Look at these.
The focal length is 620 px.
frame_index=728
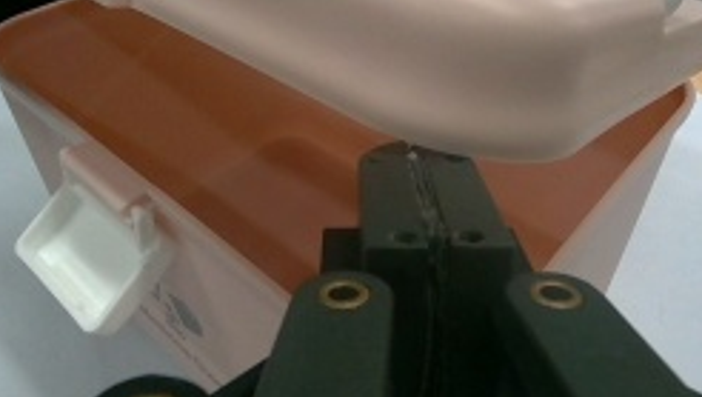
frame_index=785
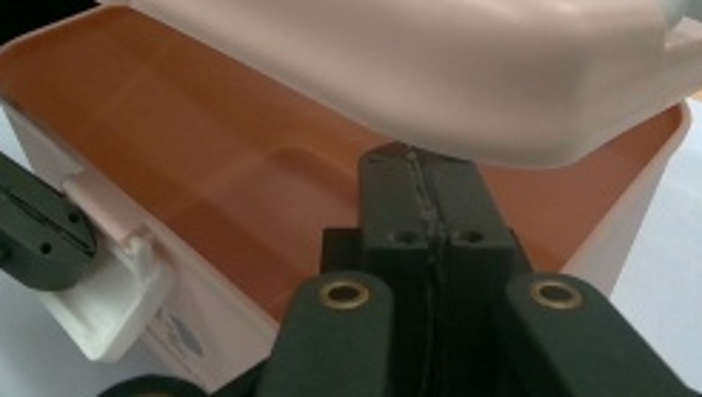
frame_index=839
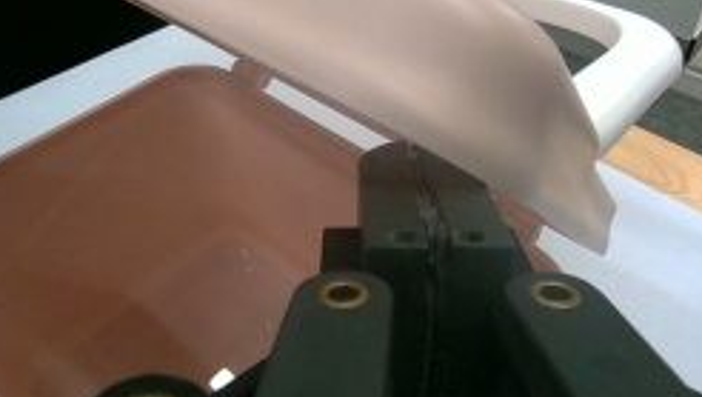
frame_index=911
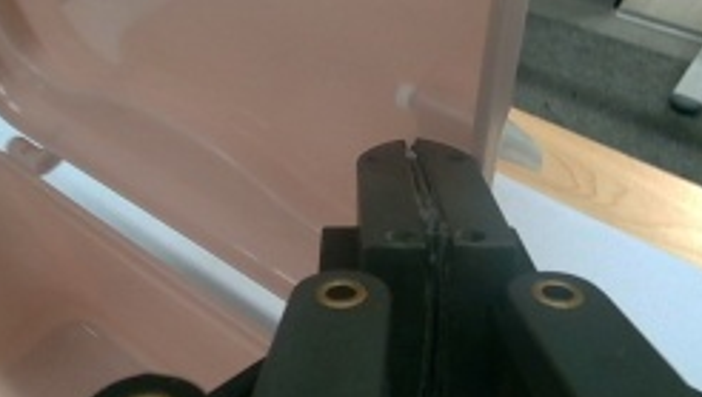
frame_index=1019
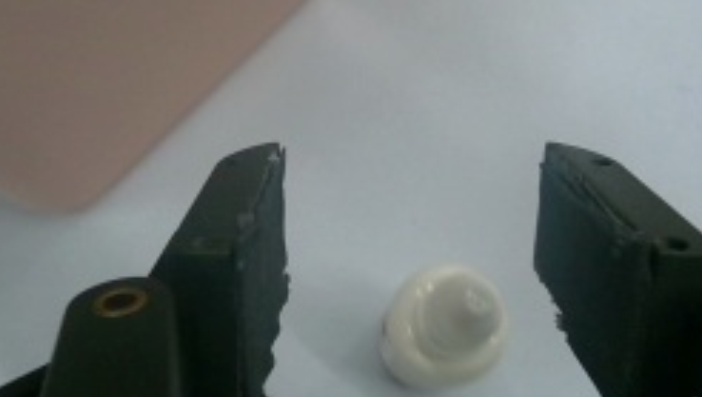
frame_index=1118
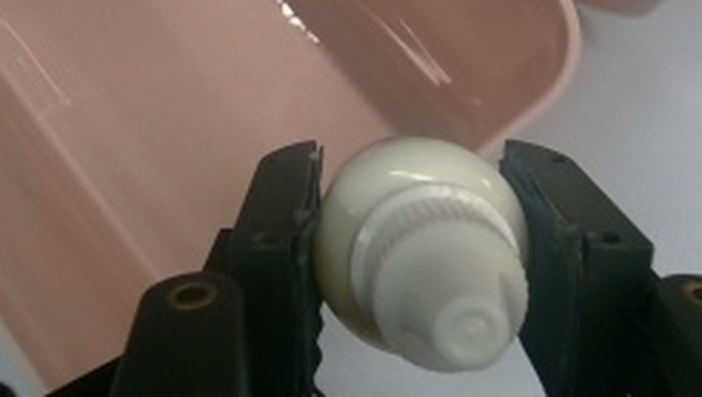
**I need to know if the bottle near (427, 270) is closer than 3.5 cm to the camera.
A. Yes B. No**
B

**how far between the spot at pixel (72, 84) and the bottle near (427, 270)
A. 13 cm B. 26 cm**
B

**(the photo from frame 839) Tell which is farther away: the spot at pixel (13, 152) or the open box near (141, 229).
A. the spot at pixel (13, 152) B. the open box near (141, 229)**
B

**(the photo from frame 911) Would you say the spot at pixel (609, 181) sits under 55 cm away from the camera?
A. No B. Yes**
B

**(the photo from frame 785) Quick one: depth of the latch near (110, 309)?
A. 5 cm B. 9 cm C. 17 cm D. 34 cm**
C

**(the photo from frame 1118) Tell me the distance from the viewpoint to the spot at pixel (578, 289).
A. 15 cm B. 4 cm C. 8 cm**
C

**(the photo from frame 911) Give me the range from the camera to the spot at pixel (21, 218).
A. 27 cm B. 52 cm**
A

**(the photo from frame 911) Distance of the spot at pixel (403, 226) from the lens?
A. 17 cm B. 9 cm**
B

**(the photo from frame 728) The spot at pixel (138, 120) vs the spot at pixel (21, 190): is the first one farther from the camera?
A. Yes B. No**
B

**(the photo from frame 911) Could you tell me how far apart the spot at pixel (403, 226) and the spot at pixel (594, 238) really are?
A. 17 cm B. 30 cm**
B

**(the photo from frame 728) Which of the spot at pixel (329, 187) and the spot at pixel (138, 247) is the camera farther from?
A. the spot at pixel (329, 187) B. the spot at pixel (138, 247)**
A

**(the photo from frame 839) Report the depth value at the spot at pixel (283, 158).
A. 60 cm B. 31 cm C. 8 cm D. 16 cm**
B

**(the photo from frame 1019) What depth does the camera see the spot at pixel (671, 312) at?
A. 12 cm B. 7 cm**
B

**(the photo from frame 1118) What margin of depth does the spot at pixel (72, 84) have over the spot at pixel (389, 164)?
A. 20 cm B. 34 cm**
A

